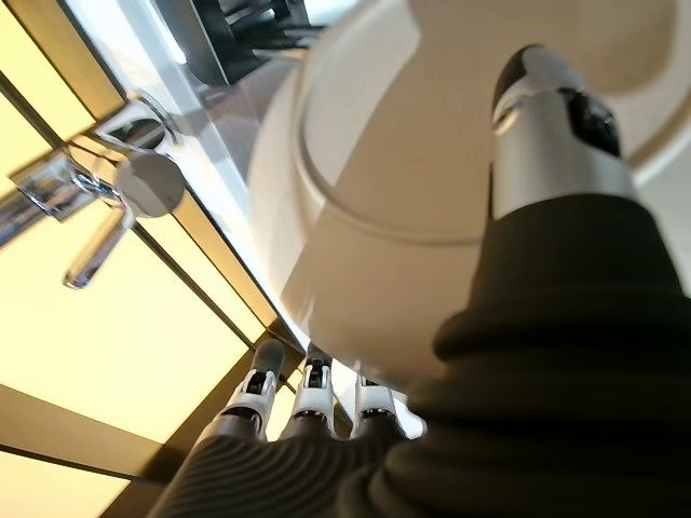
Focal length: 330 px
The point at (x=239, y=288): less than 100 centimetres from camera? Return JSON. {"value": true}
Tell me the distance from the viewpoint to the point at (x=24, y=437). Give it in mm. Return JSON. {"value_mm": 308}
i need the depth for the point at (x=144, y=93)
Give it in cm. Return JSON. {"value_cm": 25.4}
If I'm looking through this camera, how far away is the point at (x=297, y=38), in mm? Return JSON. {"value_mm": 190}
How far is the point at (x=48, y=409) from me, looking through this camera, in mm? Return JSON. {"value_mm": 350}
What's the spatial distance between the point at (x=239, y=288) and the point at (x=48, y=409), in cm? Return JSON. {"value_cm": 23.5}
